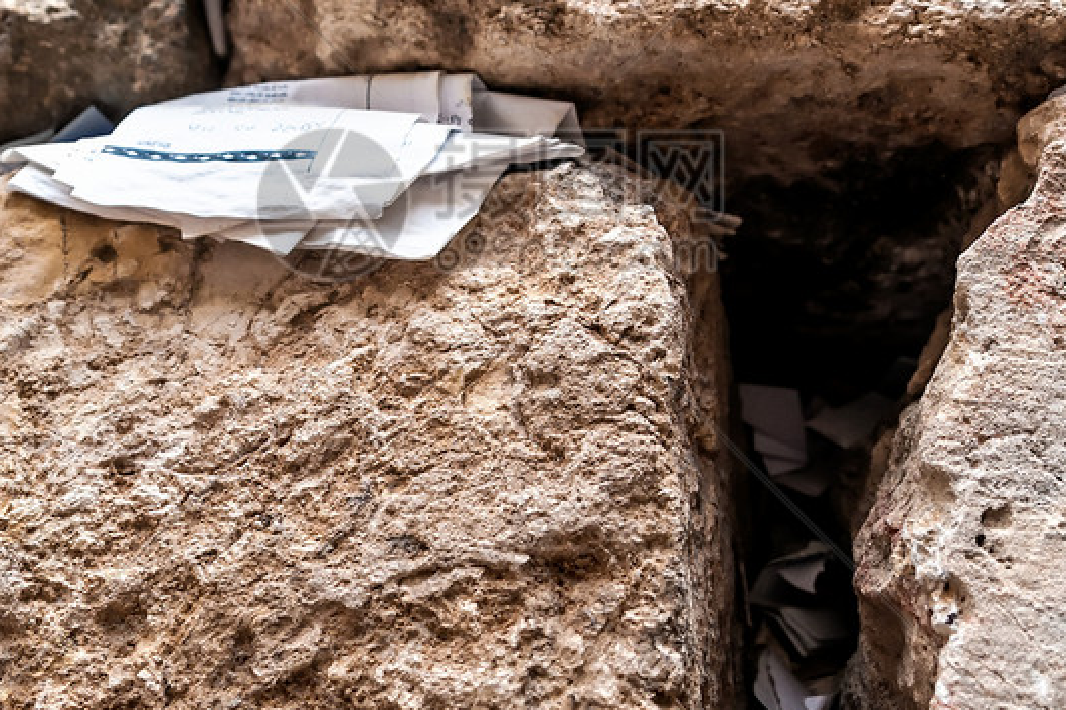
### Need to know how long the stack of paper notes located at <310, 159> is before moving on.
16cm.

